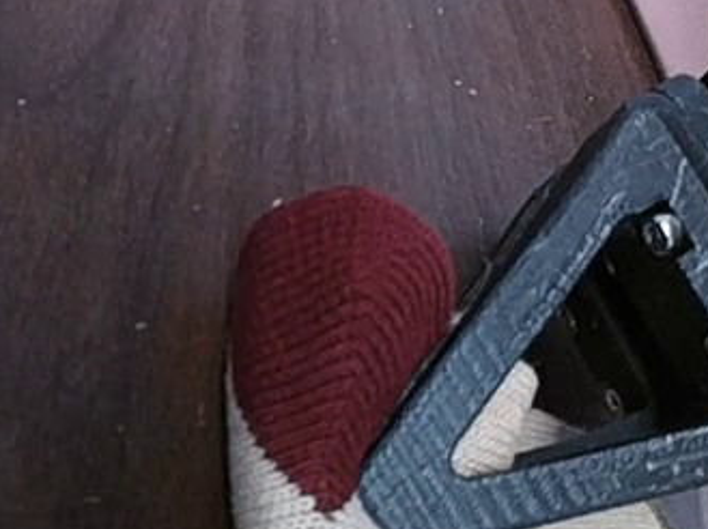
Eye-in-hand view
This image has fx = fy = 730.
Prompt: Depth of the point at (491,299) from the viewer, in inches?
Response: Depth: 4.1 in.

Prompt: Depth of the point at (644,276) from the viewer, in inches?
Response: Depth: 4.5 in.

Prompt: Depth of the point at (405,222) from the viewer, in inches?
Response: Depth: 4.3 in.

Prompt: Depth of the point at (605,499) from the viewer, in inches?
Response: Depth: 4.0 in.

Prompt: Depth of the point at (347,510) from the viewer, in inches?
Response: Depth: 3.9 in.

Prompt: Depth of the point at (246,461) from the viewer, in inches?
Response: Depth: 4.0 in.

